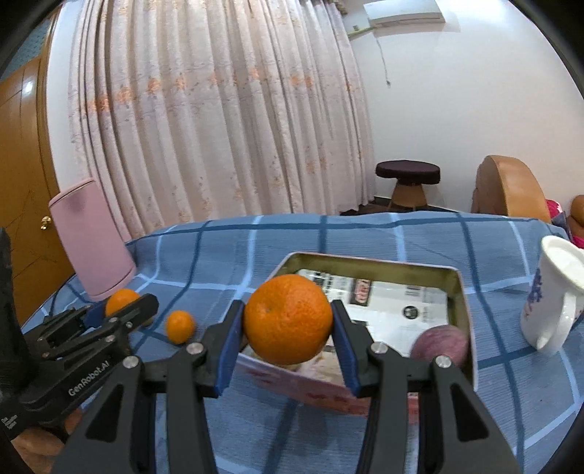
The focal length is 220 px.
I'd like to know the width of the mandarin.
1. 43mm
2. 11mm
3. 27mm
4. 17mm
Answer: 1.
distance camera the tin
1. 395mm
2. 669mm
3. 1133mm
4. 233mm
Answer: 4.
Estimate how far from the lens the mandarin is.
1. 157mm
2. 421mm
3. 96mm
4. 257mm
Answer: 3.
